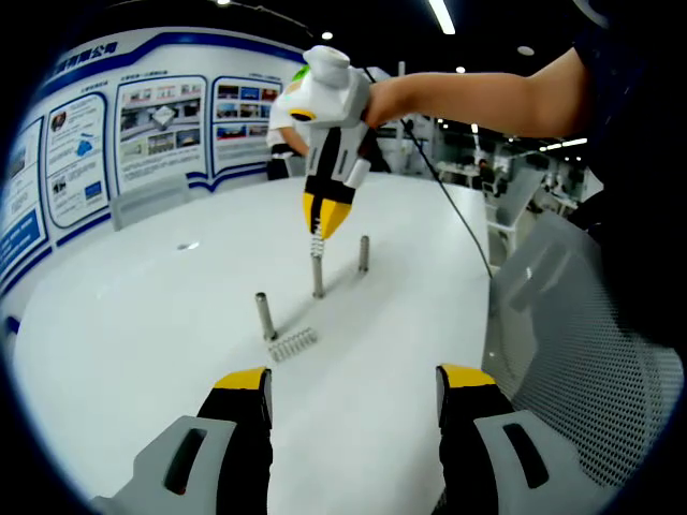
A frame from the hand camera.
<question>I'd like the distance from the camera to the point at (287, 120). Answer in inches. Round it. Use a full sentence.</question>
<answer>The point at (287, 120) lies at roughly 51 inches from the camera.</answer>
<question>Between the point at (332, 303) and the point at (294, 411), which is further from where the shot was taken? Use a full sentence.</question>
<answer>Of the point at (294, 411) and the point at (332, 303), the more remote from the camera is the point at (332, 303).</answer>
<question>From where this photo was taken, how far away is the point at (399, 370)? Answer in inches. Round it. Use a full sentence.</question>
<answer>Along the camera's viewing axis, the point at (399, 370) is 8 inches out.</answer>
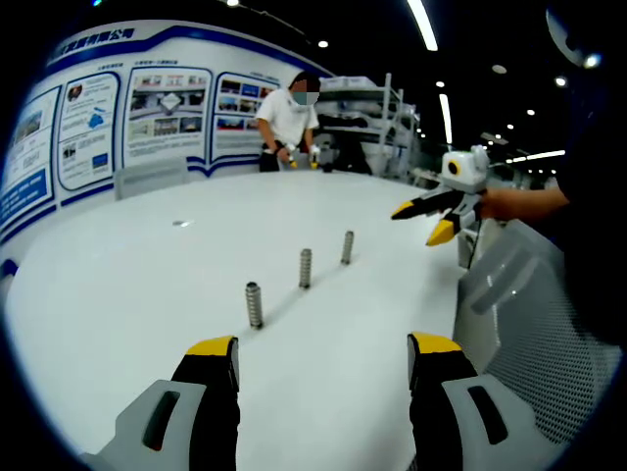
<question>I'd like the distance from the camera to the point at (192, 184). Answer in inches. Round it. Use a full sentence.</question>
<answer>The point at (192, 184) lies at roughly 34 inches from the camera.</answer>
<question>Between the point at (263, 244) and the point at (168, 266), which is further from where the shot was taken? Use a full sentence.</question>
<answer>Of the point at (168, 266) and the point at (263, 244), the more remote from the camera is the point at (263, 244).</answer>
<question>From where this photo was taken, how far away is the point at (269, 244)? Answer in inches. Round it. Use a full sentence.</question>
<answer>Along the camera's viewing axis, the point at (269, 244) is 16 inches out.</answer>
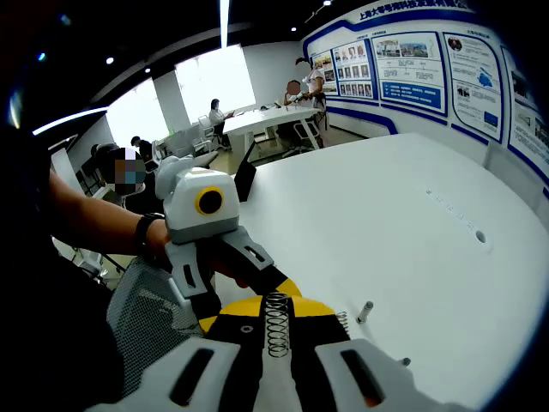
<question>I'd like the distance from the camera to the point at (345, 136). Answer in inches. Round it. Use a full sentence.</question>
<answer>The point at (345, 136) lies at roughly 119 inches from the camera.</answer>
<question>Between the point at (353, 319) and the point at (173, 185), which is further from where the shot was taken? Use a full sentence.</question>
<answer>Of the point at (173, 185) and the point at (353, 319), the more remote from the camera is the point at (353, 319).</answer>
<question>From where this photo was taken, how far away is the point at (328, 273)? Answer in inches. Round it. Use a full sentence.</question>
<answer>Along the camera's viewing axis, the point at (328, 273) is 12 inches out.</answer>
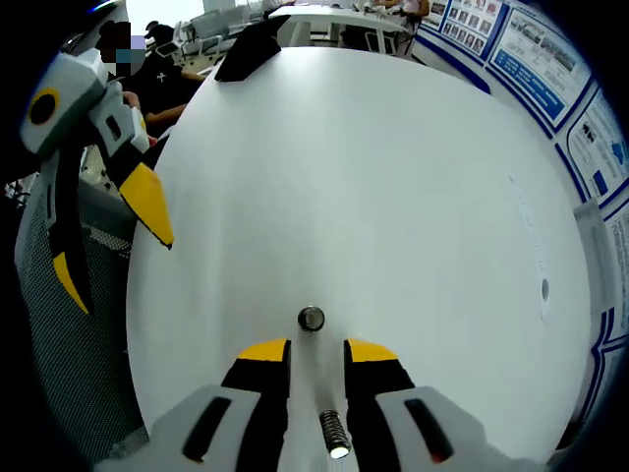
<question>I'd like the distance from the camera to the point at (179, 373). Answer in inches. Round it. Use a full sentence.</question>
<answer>The point at (179, 373) lies at roughly 5 inches from the camera.</answer>
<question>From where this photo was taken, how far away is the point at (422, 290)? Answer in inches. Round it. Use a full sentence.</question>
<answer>Along the camera's viewing axis, the point at (422, 290) is 7 inches out.</answer>
